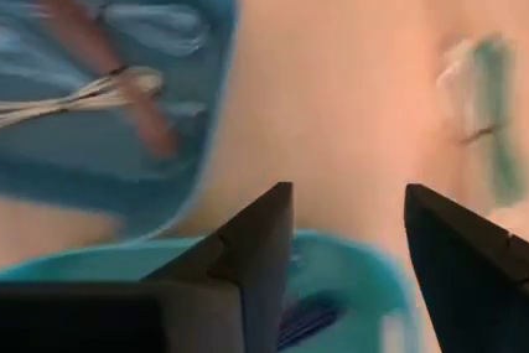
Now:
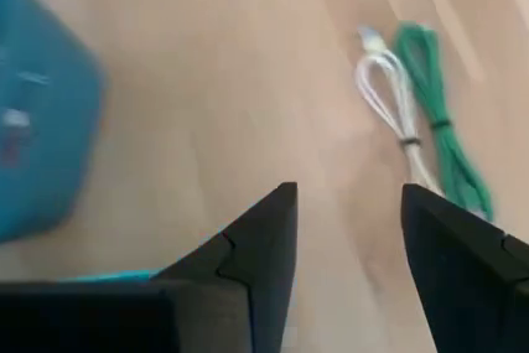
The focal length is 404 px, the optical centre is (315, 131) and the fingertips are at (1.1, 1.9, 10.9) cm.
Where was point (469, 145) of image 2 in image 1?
[523, 142]
